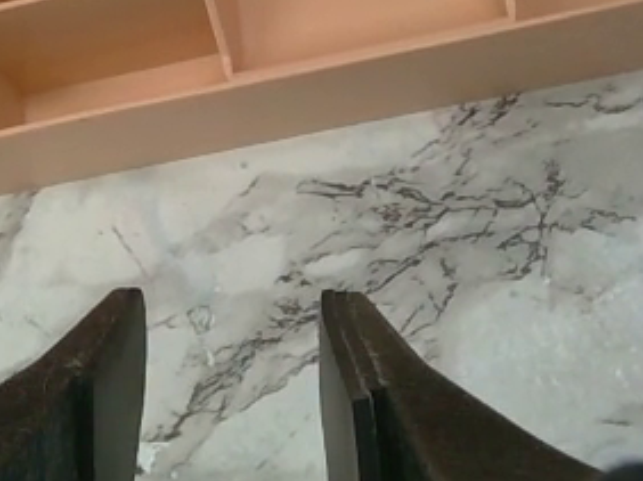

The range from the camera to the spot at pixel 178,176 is 292 mm.
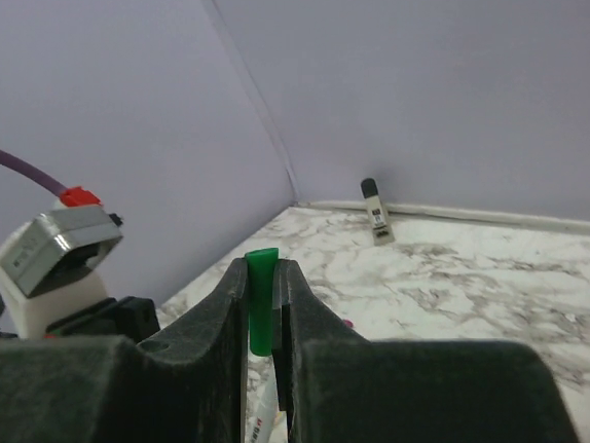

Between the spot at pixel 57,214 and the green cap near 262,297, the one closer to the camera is the green cap near 262,297.
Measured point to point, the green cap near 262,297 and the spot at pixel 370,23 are 582 mm apart.
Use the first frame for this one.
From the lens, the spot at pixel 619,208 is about 263 mm away.
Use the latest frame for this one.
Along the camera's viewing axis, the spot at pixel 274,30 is 722 mm out.
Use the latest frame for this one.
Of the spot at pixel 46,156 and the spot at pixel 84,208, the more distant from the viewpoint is the spot at pixel 46,156.
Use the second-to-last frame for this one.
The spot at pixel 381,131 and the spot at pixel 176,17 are 73 mm apart.
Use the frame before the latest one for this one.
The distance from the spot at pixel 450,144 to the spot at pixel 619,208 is 52 mm.
